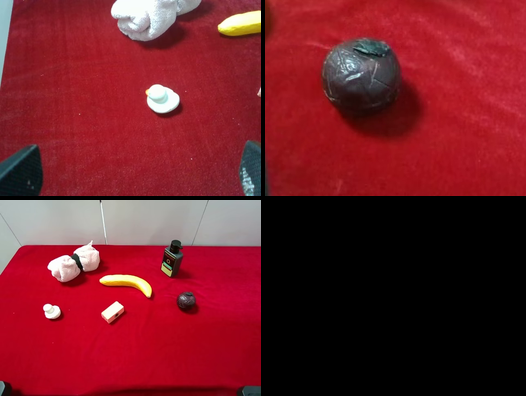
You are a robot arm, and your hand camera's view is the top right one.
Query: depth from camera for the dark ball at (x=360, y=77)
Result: Close to 39.1 centimetres.
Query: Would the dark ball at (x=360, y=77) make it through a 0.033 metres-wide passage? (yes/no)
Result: No.
